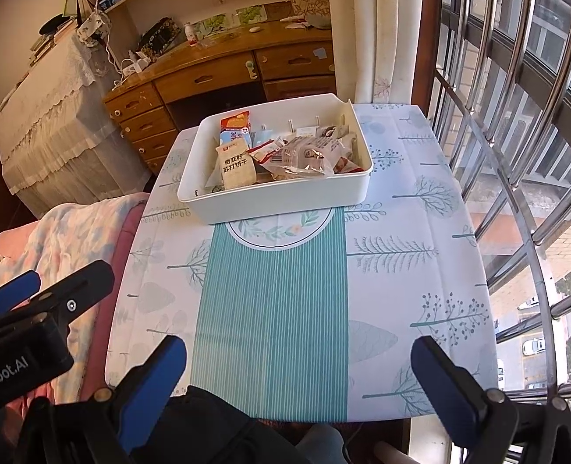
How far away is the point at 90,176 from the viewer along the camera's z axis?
4.437 ft

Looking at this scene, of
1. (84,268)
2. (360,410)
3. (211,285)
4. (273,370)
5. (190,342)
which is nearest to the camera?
(84,268)

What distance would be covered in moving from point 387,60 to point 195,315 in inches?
24.85

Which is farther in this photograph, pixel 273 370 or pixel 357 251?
pixel 357 251

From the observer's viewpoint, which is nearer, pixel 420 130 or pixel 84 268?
pixel 84 268

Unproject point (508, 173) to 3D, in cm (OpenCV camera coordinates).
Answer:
(39.3, -11.8, 34.8)

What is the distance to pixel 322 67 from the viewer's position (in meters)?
0.921

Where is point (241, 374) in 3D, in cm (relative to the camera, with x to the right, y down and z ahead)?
(-6.4, 19.6, 33.2)

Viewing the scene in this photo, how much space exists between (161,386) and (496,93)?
0.637 metres

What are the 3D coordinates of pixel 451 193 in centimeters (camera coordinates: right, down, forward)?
(30.2, -7.8, 42.2)

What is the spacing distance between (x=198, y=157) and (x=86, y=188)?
1510 millimetres

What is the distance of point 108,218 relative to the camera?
719 millimetres

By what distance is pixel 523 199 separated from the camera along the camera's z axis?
0.314m

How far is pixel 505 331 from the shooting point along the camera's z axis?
1.098 ft

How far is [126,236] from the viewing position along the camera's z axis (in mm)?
730

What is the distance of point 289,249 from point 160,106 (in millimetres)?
1124

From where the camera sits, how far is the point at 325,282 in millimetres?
383

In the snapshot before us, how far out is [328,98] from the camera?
19.85 inches

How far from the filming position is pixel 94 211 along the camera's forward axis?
797mm

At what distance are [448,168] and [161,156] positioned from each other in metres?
1.439

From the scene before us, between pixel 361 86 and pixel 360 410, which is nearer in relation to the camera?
pixel 360 410

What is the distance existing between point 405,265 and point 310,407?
24.6 centimetres

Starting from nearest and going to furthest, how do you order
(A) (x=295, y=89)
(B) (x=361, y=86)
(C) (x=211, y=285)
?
(C) (x=211, y=285) < (B) (x=361, y=86) < (A) (x=295, y=89)
